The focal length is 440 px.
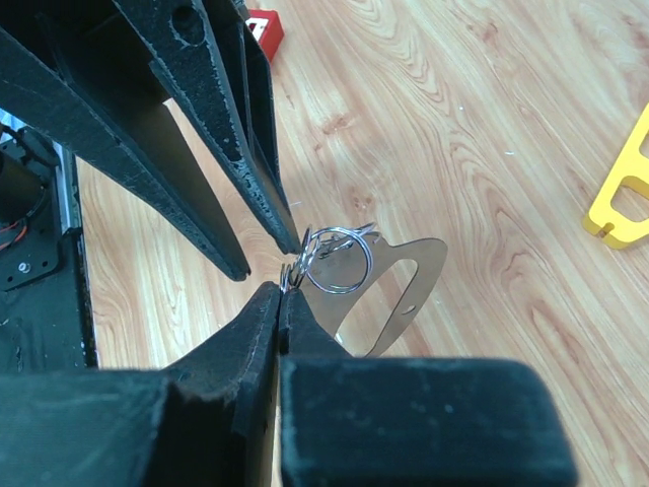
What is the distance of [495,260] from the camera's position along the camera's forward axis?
0.357 m

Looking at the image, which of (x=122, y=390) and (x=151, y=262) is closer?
(x=122, y=390)

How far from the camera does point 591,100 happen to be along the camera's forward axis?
0.398 m

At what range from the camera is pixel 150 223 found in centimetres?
42.8

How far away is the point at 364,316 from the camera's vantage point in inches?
14.05

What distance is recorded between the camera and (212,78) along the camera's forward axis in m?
0.112

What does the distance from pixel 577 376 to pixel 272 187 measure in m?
0.281

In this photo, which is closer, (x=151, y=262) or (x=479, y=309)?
(x=479, y=309)

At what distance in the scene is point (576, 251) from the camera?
0.349 m

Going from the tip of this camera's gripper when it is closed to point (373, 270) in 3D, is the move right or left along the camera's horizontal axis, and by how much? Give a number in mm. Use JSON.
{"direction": "right", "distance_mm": 33}

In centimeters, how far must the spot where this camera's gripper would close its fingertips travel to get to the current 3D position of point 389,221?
25.0

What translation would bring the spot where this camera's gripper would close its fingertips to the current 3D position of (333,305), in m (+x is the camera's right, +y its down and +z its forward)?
(0.018, 0.005, 0.007)

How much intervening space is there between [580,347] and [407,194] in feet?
0.580

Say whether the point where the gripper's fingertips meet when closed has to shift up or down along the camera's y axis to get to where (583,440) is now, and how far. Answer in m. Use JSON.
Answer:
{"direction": "down", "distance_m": 0.115}

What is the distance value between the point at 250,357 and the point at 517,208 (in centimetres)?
33.8

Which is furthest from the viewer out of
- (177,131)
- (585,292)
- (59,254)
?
(59,254)

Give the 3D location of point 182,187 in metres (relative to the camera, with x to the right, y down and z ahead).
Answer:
(-0.045, -0.018, 0.135)

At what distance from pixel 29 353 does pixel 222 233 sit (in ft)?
1.178

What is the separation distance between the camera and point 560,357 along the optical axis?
322mm

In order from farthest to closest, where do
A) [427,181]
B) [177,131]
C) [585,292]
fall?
[427,181] → [585,292] → [177,131]

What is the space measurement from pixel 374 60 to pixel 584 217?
253 mm

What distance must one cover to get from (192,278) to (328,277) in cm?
27.8

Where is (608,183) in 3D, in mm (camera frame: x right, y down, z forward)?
(221, -47, 350)

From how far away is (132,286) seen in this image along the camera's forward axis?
1.323 feet

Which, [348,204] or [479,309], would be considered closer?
[479,309]

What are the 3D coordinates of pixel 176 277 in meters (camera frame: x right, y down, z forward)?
(-0.138, 0.032, 0.399)

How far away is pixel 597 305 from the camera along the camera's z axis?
1.088 feet
